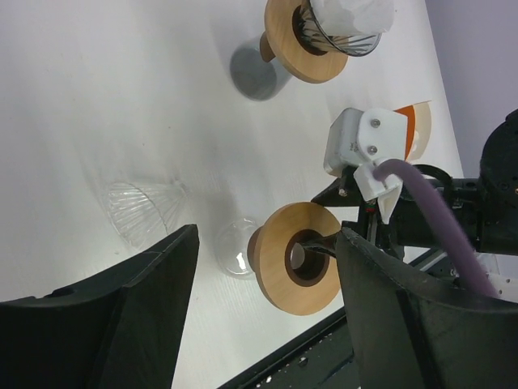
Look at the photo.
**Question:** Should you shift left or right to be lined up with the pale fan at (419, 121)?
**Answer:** right

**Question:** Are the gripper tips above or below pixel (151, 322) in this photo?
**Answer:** above

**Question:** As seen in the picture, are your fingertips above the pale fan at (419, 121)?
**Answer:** no

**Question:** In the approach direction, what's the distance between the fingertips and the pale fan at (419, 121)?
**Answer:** 32.2 centimetres

